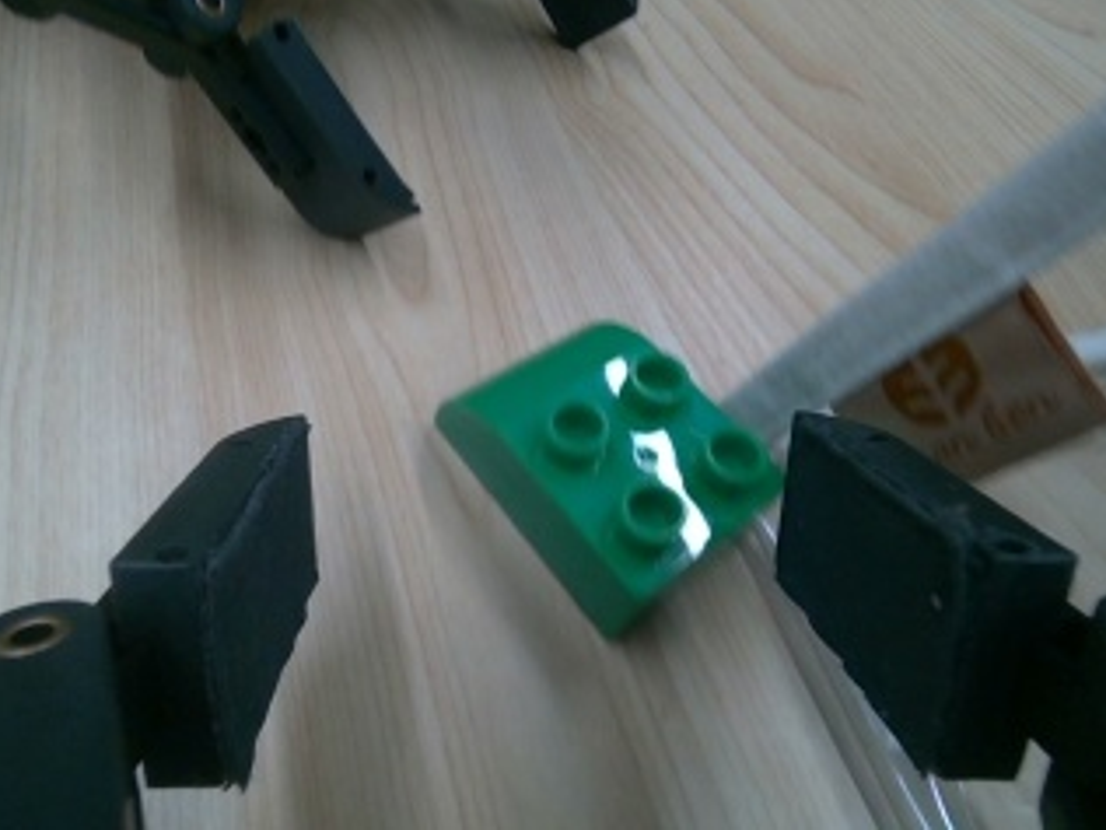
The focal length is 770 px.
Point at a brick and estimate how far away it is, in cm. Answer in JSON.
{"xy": [617, 471], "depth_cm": 11.1}
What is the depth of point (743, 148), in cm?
18.8
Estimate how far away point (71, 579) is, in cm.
11.5
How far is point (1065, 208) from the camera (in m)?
0.076
